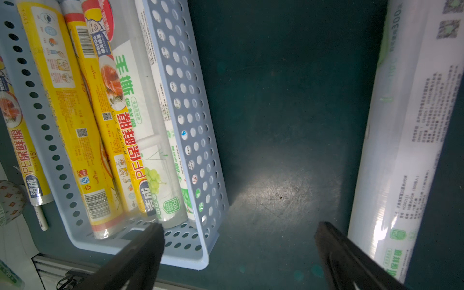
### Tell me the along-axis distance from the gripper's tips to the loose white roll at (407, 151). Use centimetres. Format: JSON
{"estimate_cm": 5.2}

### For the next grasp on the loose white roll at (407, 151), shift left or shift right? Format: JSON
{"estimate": "right"}

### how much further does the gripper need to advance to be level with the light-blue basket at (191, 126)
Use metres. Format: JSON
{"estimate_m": 0.098}

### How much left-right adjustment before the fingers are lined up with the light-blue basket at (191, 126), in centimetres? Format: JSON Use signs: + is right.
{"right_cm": -5.0}

